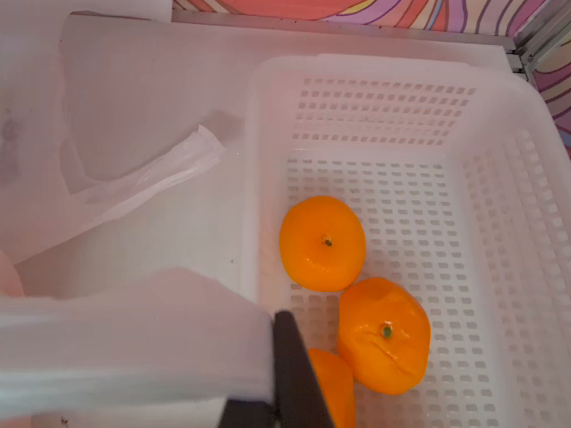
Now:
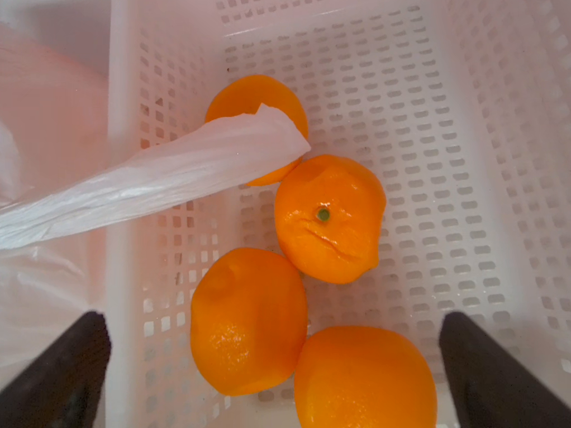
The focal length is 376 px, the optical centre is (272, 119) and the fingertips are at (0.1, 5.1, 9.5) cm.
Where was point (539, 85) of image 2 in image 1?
[541, 260]
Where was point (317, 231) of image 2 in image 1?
[381, 345]
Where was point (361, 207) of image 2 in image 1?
[416, 331]
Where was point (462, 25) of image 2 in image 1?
[477, 193]
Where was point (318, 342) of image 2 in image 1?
out of view
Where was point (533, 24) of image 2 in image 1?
[541, 216]
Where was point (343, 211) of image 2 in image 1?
[402, 332]
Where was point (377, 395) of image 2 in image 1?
out of view
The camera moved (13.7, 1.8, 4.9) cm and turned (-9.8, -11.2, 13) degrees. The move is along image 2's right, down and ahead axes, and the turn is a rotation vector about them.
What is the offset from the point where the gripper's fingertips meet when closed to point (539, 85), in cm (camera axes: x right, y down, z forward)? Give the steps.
In image 1: (541, 260)
Lens distortion: small
Without the rotation = (541, 260) rotated by (9.8, 11.2, -13) degrees = (681, 129)
Shift in x = 681 − 539 = 142 px
Pixels from centre = 681 − 272 = 409 px
Depth = (focal length × move right − pixels from centre × move ahead) / shift = (376 × 13.7 − 409 × 4.9) / 142 = (5151.2 − 2004.1) / 142 = 3147.1 / 142 = 22.2 cm
Right of the camera ≈ 15.9 cm
Down from the camera ≈ -1.9 cm
Offset = (right, down, depth) − fingertips = (15.9, -1.9, 22.2) − (0.1, 5.1, 9.5) = (15.8, -7.0, 12.7) cm
Between the fingers? no
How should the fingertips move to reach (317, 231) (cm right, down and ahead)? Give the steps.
In image 1: (381, 345)
Lens distortion: small
Without the rotation = (381, 345) rotated by (9.8, 11.2, -13) degrees = (497, 243)
Shift in x = 497 − 317 = 180 px
Pixels from centre = 497 − 272 = 225 px
Depth = (focal length × move right − pixels from centre × move ahead) / shift = (376 × 13.7 − 225 × 4.9) / 180 = (5151.2 − 1102.5) / 180 = 4048.7 / 180 = 22.5 cm
Right of the camera ≈ 2.7 cm
Down from the camera ≈ 6.2 cm
Offset = (right, down, depth) − fingertips = (2.7, 6.2, 22.5) − (0.1, 5.1, 9.5) = (2.6, 1.1, 13.0) cm
Between the fingers? no
